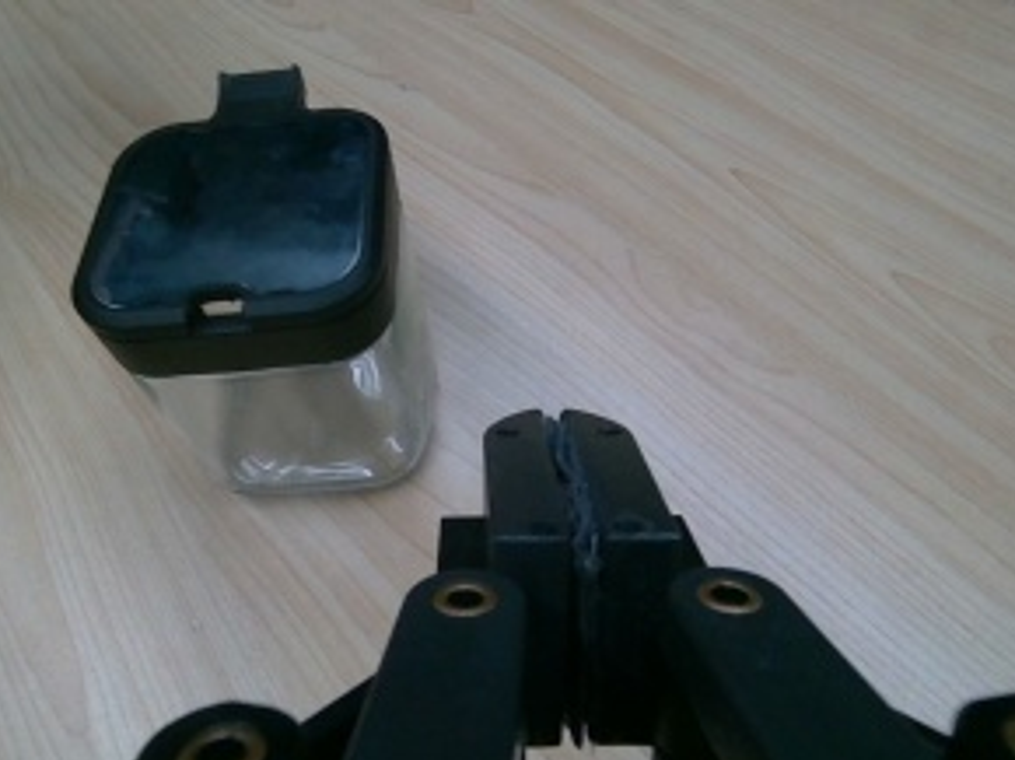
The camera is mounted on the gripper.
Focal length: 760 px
Is the lid's width bigger than 200 mm? no
Find the depth of the lid. Roughly is fine. 177 mm
